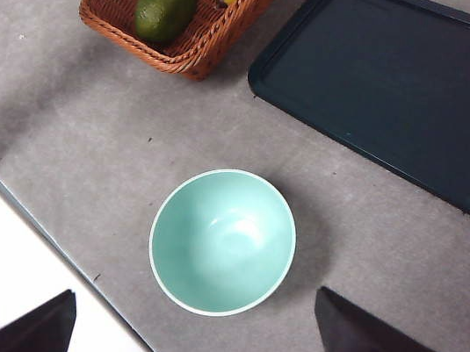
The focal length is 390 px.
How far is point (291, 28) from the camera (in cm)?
42.1
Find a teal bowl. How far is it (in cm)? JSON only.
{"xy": [222, 241], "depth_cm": 36.4}
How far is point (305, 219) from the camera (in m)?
0.352
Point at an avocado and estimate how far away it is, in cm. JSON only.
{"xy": [162, 13], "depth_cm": 41.7}
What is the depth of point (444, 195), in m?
0.315
